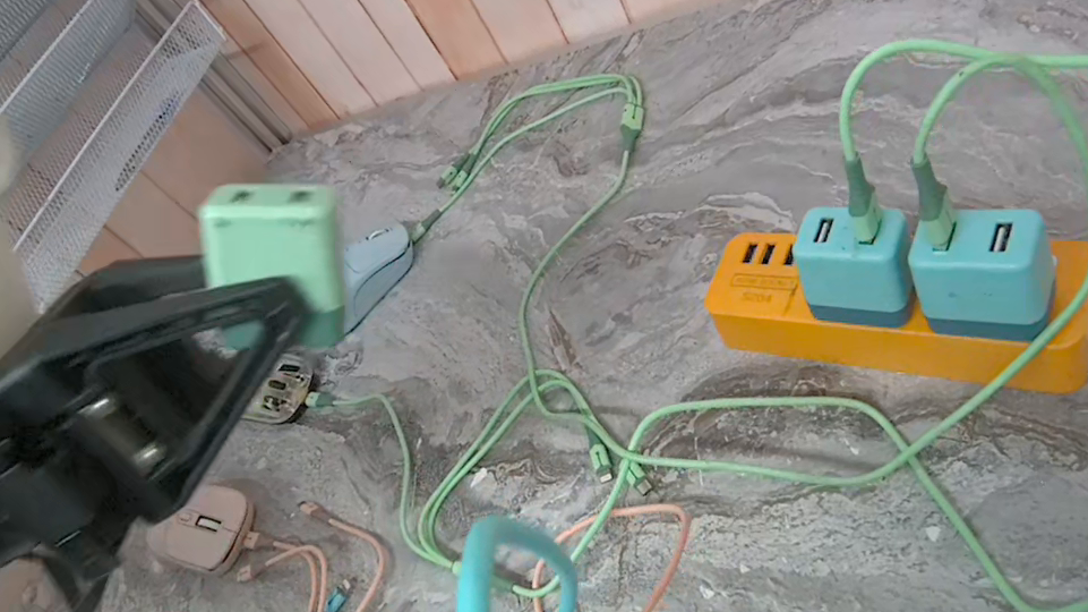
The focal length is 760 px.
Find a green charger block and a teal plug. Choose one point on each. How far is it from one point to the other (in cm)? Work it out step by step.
Green charger block: pixel (270, 228), depth ≈ 22.8 cm
Teal plug: pixel (986, 280), depth ≈ 27.7 cm
Offset in the image plane ≈ 24.7 cm
Depth offset = 27.7 − 22.8 = 4.9 cm
Distance = √(offset in the image plane² + depth offset²) = √(24.7² + 4.9²) = 25.2 cm
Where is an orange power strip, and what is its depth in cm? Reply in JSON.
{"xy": [760, 308], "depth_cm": 37.2}
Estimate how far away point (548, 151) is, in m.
0.598
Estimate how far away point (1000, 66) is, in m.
0.396
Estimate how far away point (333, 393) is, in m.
0.591
